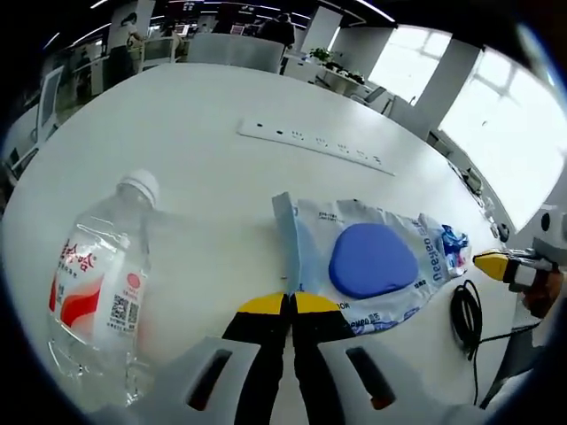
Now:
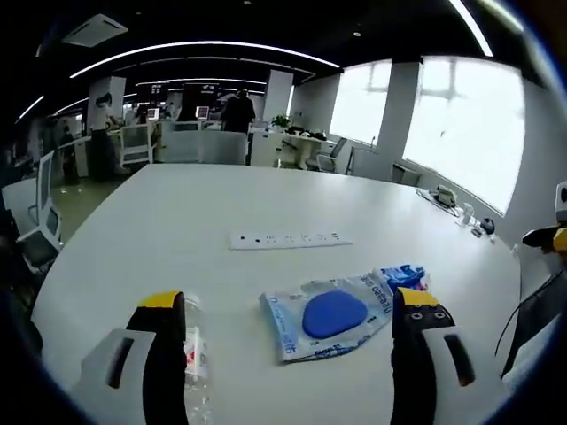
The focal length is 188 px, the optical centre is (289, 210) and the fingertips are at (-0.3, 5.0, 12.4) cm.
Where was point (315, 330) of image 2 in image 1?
[347, 282]
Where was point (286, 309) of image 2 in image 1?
[309, 233]
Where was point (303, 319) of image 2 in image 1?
[332, 257]
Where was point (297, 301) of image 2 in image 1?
[328, 224]
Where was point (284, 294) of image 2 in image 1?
[312, 207]
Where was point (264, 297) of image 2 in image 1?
[286, 201]
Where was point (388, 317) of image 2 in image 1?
[437, 286]
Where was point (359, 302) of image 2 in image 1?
[410, 253]
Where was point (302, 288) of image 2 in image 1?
[339, 205]
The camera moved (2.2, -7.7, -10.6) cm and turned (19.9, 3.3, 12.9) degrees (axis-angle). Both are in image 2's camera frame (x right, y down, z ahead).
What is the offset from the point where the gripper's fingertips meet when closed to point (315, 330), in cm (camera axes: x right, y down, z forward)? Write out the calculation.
In image 1: (347, 282)
Lens distortion: noticeable, but triangulation still works here
Without the rotation = (347, 282) rotated by (-19.9, -3.3, -12.9) degrees = (372, 351)
Shift in x = 372 - 315 = 57 px
Pixels from centre = 372 - 289 = 83 px
Depth = (focal length × move right - pixels from centre × move ahead) / shift = (188 × 2.2 - 83 × (-10.6)) / 57 = (413.6 - (-879.8)) / 57 = 1293.4 / 57 = 22.7 cm
Right of the camera ≈ 3.8 cm
Down from the camera ≈ 17.3 cm
From the fingertips = (right, down, depth) - fingertips = (3.8, 17.3, 22.7) - (-0.3, 5.0, 12.4) = (4.1, 12.3, 10.3) cm
Would closing now pinch that exact spot? no
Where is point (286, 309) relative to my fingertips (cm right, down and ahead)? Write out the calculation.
In image 1: (309, 233)
Lens distortion: small
Without the rotation = (309, 233) rotated by (-19.9, -3.3, -12.9) degrees = (313, 300)
Shift in x = 313 - 286 = 27 px
Pixels from centre = 313 - 289 = 24 px
Depth = (focal length × move right - pixels from centre × move ahead) / shift = (188 × 2.2 - 24 × (-10.6)) / 27 = (413.6 - (-254.4)) / 27 = 668 / 27 = 24.7 cm
Right of the camera ≈ -0.4 cm
Down from the camera ≈ 14.5 cm
From the fingertips = (right, down, depth) - fingertips = (-0.4, 14.5, 24.7) - (-0.3, 5.0, 12.4) = (-0.1, 9.5, 12.3) cm
Would closing now pinch that exact spot? no
